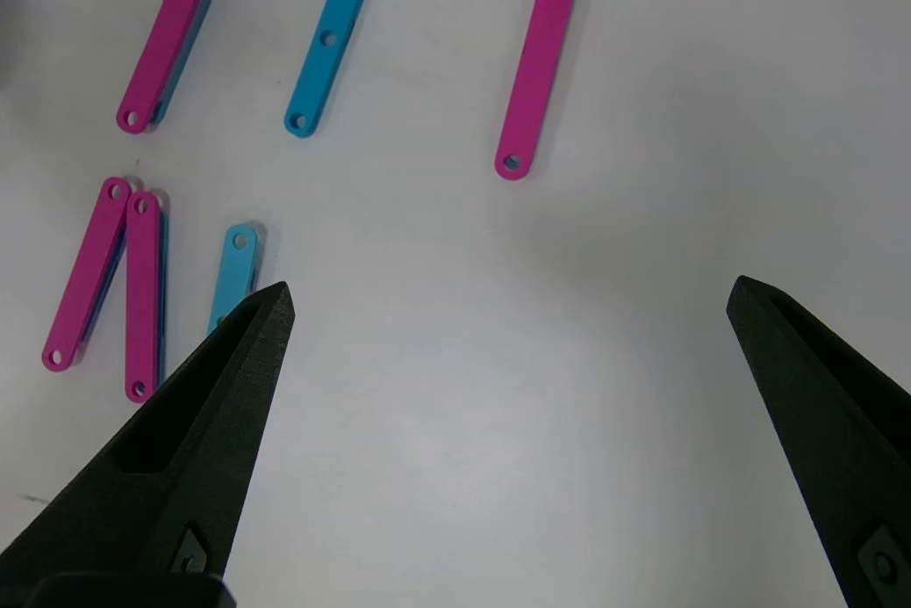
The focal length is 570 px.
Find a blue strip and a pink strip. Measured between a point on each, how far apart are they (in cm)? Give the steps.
Blue strip: pixel (312, 76), depth ≈ 32.9 cm
Pink strip: pixel (109, 213), depth ≈ 34.9 cm
Offset in the image plane ≈ 15.1 cm
Depth offset = 34.9 - 32.9 = 2.0 cm
Total distance = sqrt(offset in the image plane^2 + depth offset^2) = sqrt(15.1^2 + 2.0^2) = 15.2 cm
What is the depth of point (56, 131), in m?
0.366
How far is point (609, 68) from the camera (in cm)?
31.0
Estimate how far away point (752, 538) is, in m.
0.299
